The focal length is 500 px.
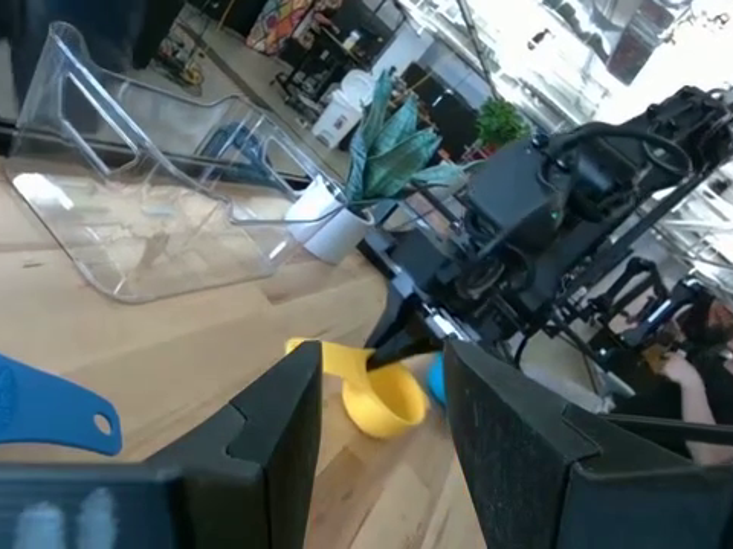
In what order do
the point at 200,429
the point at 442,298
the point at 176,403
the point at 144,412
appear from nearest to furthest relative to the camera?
1. the point at 200,429
2. the point at 144,412
3. the point at 176,403
4. the point at 442,298

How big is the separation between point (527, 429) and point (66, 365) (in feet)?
0.86

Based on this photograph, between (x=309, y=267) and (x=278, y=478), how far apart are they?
1.753ft

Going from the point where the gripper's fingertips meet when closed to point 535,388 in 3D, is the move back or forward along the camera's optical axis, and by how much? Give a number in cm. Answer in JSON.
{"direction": "back", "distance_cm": 2.7}

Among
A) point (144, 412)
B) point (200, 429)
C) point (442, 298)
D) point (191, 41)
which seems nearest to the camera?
point (200, 429)

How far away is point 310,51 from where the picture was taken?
421.6 cm

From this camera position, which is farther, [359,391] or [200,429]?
[359,391]

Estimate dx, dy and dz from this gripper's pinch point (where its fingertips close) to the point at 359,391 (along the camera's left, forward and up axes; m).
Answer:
(0.011, 0.301, -0.077)

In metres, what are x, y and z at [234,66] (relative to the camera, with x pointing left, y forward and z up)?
(1.099, 4.056, 1.730)

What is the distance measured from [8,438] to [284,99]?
4.46 m

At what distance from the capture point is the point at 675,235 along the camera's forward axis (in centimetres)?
367.9

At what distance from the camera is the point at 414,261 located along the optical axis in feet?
1.25

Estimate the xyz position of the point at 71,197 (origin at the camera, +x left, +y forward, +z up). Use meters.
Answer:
(0.198, 0.320, 0.052)

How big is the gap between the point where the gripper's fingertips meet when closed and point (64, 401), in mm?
159

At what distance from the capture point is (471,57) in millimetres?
3931

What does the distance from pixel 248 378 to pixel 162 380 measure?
0.238 ft

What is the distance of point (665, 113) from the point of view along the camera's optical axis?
1.590ft

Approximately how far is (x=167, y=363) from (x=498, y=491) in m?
0.28

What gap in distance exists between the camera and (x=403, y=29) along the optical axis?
13.144ft

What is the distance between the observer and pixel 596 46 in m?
3.67

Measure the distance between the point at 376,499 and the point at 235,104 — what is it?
428mm

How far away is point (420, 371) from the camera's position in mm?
593

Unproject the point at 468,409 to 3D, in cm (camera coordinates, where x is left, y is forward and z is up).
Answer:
(-1.8, 9.1, -2.5)

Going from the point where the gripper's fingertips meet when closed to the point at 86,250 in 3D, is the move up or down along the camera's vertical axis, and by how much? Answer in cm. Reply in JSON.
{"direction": "up", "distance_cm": 3.7}

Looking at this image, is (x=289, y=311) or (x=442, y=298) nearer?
(x=442, y=298)

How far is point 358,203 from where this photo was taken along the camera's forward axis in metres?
0.64
